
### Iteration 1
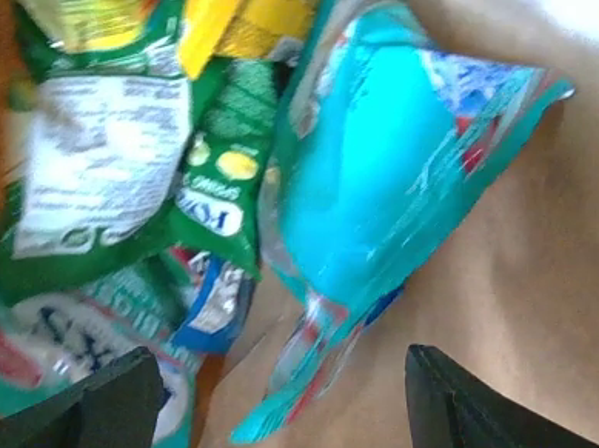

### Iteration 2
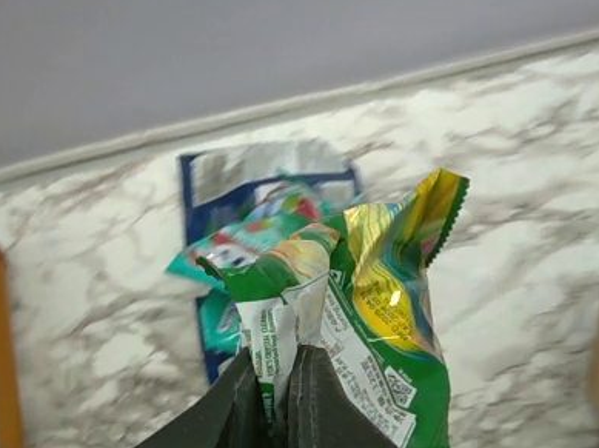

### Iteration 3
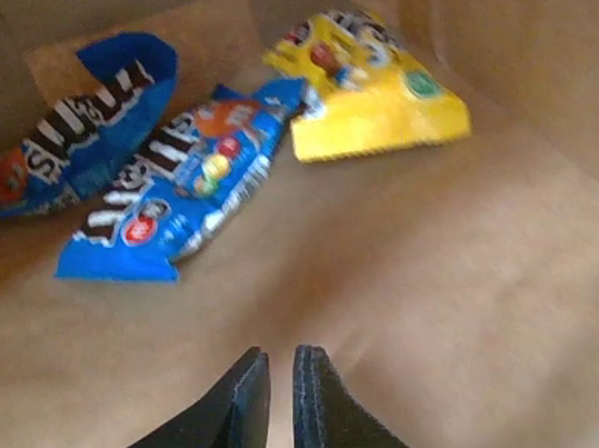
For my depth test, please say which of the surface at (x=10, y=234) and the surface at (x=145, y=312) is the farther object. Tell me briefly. The surface at (x=10, y=234).
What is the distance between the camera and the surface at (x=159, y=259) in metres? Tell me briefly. Maybe 0.211 metres.
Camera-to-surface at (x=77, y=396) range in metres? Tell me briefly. 0.199 metres from the camera.
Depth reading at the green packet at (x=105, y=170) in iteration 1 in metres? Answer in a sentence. I'd estimate 0.234 metres.
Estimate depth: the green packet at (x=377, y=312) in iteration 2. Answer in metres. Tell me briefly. 0.191 metres from the camera.
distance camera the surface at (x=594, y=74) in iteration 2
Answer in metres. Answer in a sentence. The camera is 0.698 metres from the surface at (x=594, y=74) in iteration 2.
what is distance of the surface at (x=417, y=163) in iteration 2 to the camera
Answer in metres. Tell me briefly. Close to 0.648 metres.
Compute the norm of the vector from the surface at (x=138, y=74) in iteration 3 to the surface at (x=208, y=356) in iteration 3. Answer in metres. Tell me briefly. Best guess: 0.134 metres.
